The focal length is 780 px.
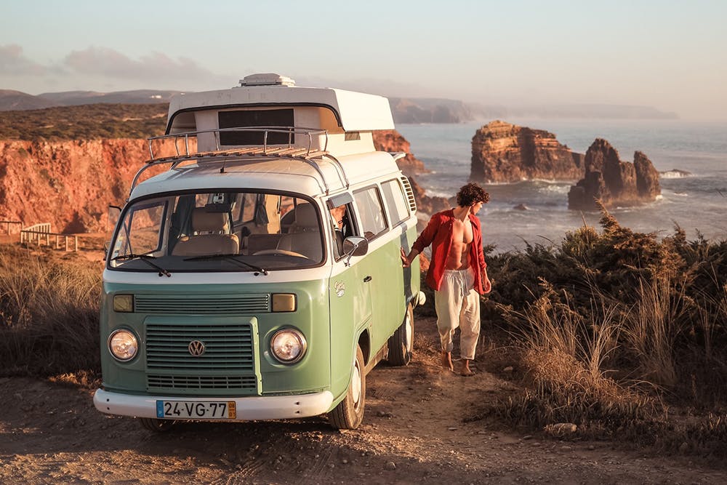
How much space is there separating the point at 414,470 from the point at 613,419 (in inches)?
81.6

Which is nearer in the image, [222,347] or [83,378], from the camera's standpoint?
[222,347]

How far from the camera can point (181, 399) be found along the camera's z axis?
5977 millimetres

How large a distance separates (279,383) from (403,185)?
15.1 feet

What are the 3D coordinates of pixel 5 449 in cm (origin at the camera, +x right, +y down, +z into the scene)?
(-319, 184, 696)

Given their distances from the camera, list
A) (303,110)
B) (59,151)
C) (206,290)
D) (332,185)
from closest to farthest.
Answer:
(206,290)
(332,185)
(303,110)
(59,151)

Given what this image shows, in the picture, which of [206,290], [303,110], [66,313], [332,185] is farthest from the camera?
[66,313]

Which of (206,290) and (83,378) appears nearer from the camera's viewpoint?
(206,290)

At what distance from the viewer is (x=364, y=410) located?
7.70 meters

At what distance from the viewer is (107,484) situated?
19.3 feet

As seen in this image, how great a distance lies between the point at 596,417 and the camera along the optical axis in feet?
23.2

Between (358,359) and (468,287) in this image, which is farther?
(468,287)

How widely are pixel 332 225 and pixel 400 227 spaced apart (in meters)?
2.61

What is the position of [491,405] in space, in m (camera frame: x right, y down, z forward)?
(1.26, 1.60, 7.68)

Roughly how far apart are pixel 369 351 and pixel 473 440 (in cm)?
125

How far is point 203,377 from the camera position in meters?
5.98

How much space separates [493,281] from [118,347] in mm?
7055

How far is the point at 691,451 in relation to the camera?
626 cm

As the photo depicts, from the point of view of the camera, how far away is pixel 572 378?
25.1 feet

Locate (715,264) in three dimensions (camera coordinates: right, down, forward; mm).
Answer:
(4841, 300, 10742)

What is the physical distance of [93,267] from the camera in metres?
17.4

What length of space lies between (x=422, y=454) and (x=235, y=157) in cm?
307

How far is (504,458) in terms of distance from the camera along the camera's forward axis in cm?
628
